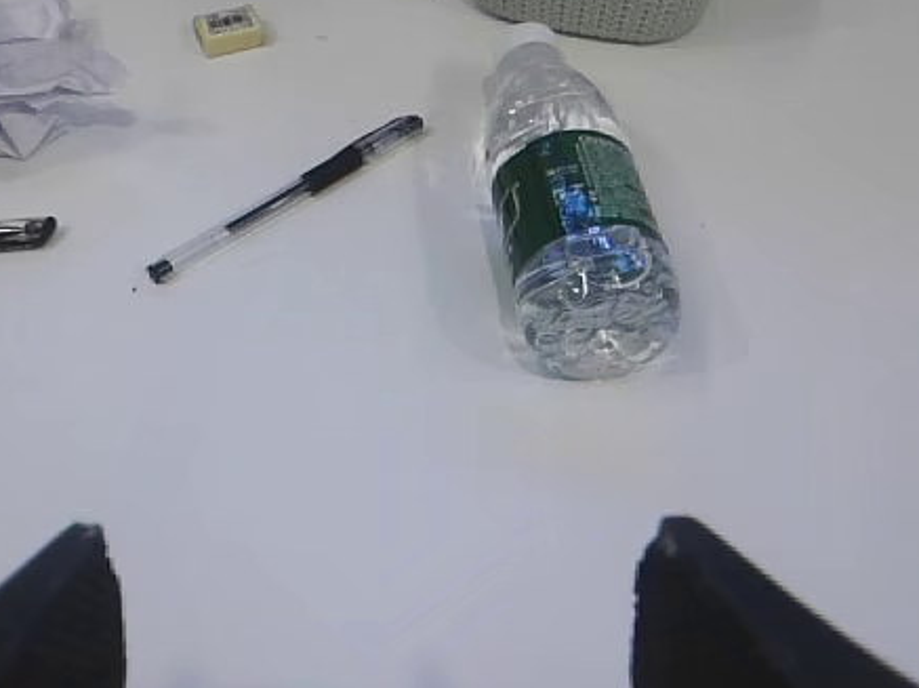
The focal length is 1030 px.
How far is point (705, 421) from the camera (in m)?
0.382
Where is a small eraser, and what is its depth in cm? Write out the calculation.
Pixel: (232, 30)
Edges: (198, 38), (262, 23)
Size in the image = sqrt((262 - 198)**2 + (38 - 23)**2) = 66 px
Physical size ~ 3.3 cm
Depth = focal length * physical size / size in the image = 1030 * 3.3 / 66 = 51.5 cm
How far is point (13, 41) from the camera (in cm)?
49.4
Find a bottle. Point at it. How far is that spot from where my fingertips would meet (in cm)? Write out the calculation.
Where the fingertips would meet: pixel (374, 549), depth ~ 12.1 cm
Bottle: pixel (596, 287), depth ~ 35.7 cm
Forward = object depth - fingertip depth = 35.7 - 12.1 = 23.6 cm
Right of the fingertips ~ 7.5 cm
Down from the fingertips ~ -4.1 cm
Straight-line distance = sqrt(forward**2 + right**2 + down**2) = sqrt(23.6**2 + 7.5**2 + (-4.1)**2) = 25.1 cm
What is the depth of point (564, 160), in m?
0.389
